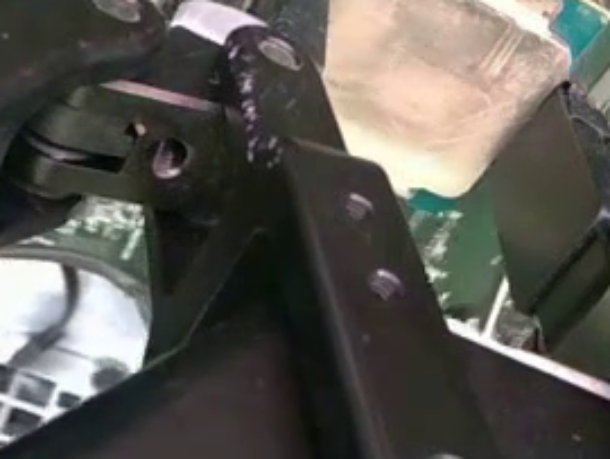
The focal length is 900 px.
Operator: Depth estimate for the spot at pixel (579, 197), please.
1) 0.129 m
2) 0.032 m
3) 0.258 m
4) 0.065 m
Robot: 1
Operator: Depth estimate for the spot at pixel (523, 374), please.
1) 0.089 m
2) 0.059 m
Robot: 1
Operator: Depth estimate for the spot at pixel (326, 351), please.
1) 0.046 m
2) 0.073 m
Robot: 2
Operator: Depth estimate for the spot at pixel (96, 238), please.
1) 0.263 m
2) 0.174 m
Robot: 1
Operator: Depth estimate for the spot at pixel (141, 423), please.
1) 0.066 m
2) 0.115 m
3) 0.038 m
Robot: 1
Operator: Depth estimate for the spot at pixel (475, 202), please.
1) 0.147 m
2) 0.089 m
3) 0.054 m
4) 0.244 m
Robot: 4
